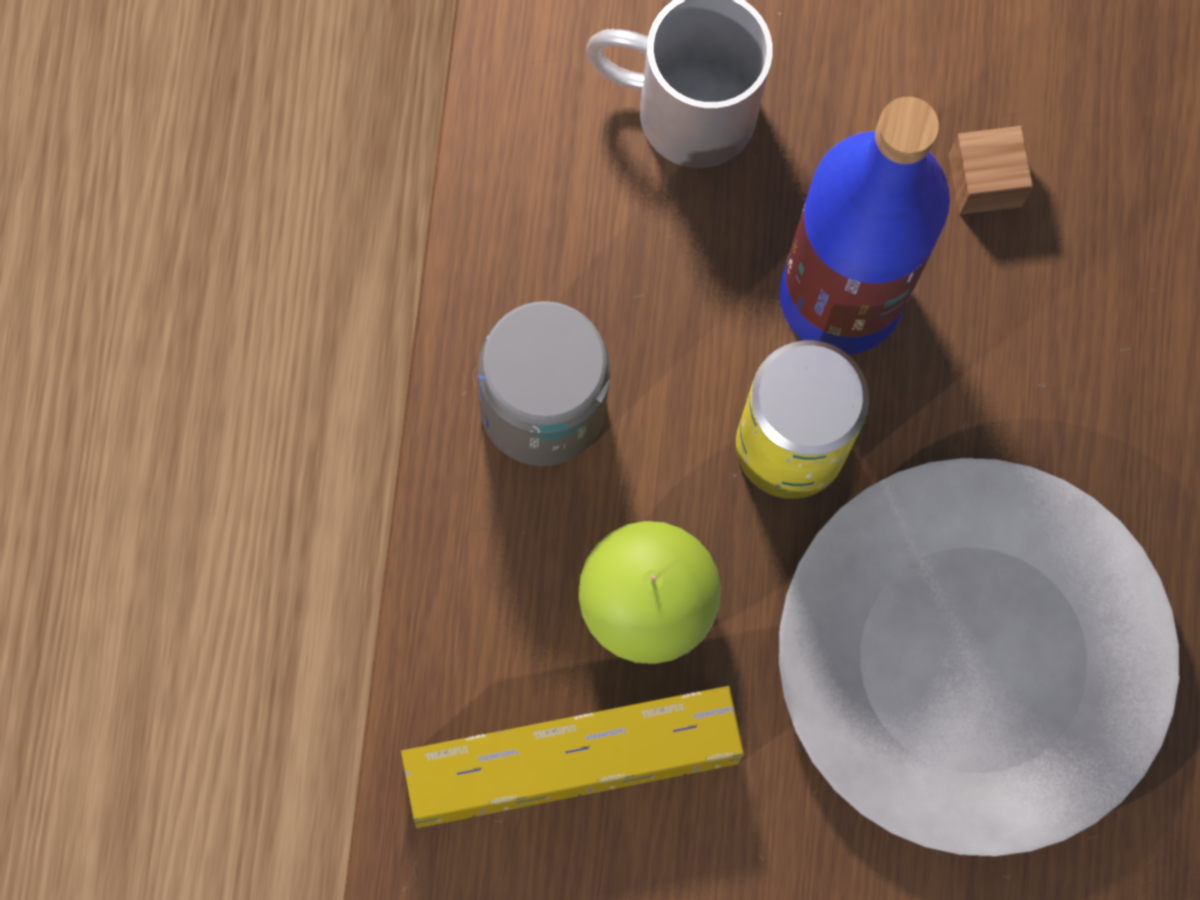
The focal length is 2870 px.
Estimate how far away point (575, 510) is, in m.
1.706
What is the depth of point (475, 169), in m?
1.754
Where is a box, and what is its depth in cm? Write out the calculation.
Location: (572, 757)
Edges: (408, 789), (736, 724)
Apparent span = √((736 - 408)² + (789 - 724)²) = 334 px
Real span ≈ 19.0 cm
Depth = focal length · real span / apparent span = 2870 · 19.0 / 334 = 163.3 cm
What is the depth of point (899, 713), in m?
1.680
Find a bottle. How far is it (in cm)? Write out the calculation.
Location: (867, 231)
Edges: (806, 201), (935, 244)
Apparent span = √((935 - 806)² + (244 - 201)²) = 136 px
Real span ≈ 7.4 cm
Depth = focal length · real span / apparent span = 2870 · 7.4 / 136 = 156.2 cm
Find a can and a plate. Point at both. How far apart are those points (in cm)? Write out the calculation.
Can: at (801, 419), depth ≈ 159.8 cm
Plate: at (979, 657), depth ≈ 168.9 cm
Offset in the image plane ≈ 17.8 cm
Depth offset = 168.9 - 159.8 = 9.1 cm
Distance = √(offset in the image plane² + depth offset²) = √(17.8² + 9.1²) = 20.0 cm
